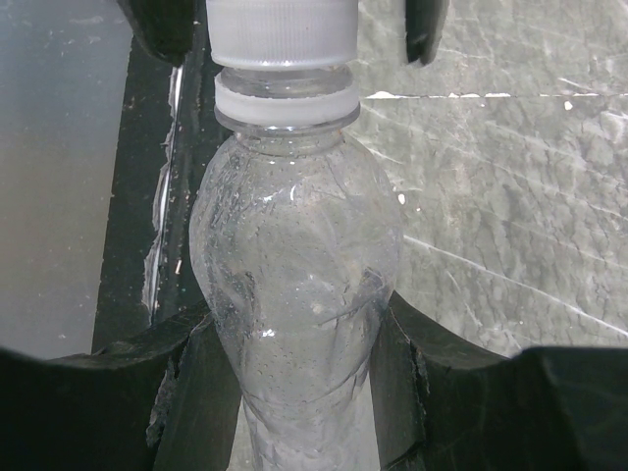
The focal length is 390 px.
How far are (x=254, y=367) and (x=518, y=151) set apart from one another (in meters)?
0.273

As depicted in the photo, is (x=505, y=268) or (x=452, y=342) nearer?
(x=452, y=342)

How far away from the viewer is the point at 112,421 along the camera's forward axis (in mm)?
56

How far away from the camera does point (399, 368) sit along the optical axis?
7.7 cm

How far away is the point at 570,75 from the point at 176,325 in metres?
0.333

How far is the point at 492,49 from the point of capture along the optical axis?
0.304 meters

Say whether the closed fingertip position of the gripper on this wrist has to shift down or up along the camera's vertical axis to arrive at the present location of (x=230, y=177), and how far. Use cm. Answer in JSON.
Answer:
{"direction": "up", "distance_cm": 3.1}

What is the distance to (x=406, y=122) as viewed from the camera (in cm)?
30.8

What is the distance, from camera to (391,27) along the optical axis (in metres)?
0.322

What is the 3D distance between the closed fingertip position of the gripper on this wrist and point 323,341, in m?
0.059

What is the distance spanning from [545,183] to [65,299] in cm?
40.4

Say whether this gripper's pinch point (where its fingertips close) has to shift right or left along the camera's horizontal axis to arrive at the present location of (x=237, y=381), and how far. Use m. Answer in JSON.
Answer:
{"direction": "left", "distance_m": 0.019}

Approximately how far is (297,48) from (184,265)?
11.10 inches

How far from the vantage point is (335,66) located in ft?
0.239

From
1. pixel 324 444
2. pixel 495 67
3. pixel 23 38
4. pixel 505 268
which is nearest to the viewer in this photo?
pixel 324 444

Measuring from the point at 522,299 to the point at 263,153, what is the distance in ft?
0.846

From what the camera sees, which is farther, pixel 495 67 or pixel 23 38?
pixel 23 38

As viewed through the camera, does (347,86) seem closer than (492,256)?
Yes

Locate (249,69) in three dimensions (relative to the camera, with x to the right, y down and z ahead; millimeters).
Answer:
(-13, -31, 71)

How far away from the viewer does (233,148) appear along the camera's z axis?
0.085 meters

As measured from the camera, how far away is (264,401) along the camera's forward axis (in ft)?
0.338

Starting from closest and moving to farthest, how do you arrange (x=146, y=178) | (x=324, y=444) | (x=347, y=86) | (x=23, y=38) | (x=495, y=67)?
1. (x=347, y=86)
2. (x=324, y=444)
3. (x=495, y=67)
4. (x=146, y=178)
5. (x=23, y=38)

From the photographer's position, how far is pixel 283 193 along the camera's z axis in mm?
82

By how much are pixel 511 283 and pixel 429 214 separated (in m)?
0.077

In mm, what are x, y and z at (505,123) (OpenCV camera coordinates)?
(142, -85, 295)

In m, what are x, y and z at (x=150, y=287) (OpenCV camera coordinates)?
(-0.143, 0.045, 0.321)

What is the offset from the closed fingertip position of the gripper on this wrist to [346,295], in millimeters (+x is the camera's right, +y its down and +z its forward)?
(11, -4, -61)
